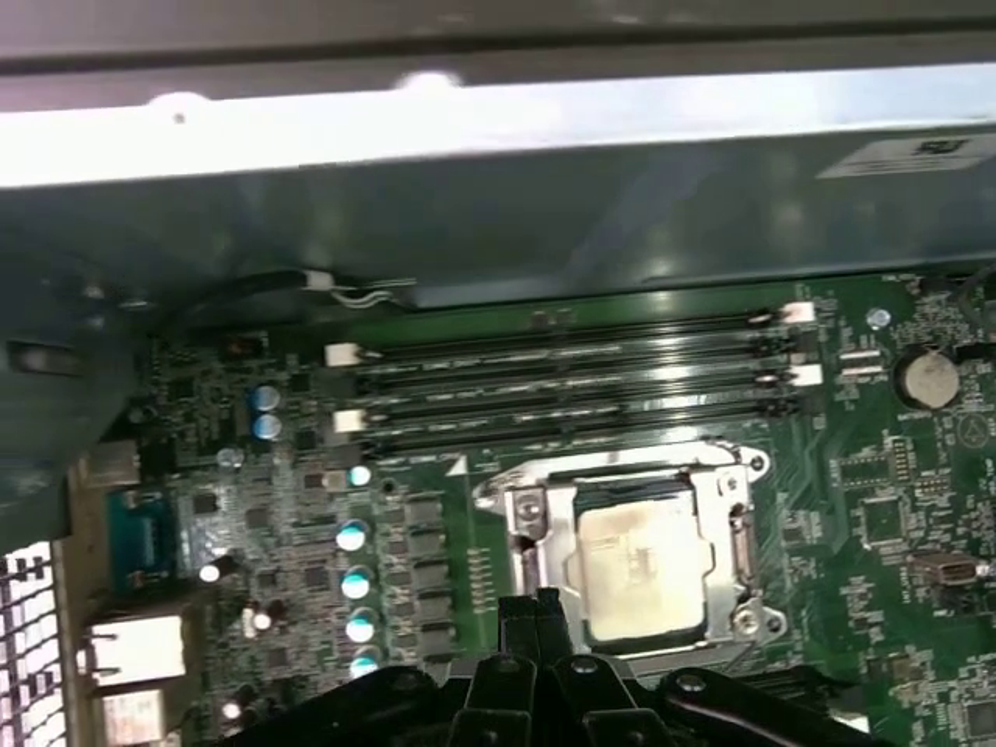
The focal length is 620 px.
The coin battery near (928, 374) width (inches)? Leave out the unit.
0.9

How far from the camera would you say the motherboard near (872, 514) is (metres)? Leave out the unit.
0.218

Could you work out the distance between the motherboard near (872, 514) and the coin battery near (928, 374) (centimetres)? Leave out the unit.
5.3

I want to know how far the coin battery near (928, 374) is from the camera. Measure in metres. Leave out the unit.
0.215

